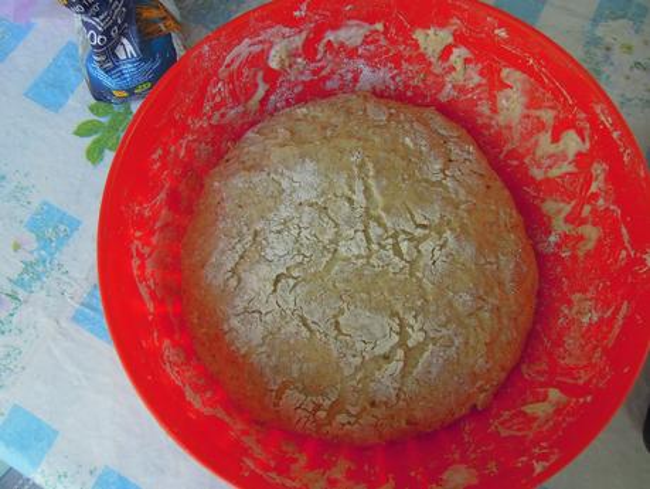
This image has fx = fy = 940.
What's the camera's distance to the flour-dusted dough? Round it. 23 inches.
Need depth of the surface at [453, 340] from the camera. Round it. 23 inches.
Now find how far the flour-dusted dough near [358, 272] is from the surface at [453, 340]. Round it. 3 inches.
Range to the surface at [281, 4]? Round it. 25 inches.
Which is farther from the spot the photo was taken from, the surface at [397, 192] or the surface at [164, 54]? The surface at [164, 54].
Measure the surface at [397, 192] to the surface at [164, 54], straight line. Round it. 9 inches.
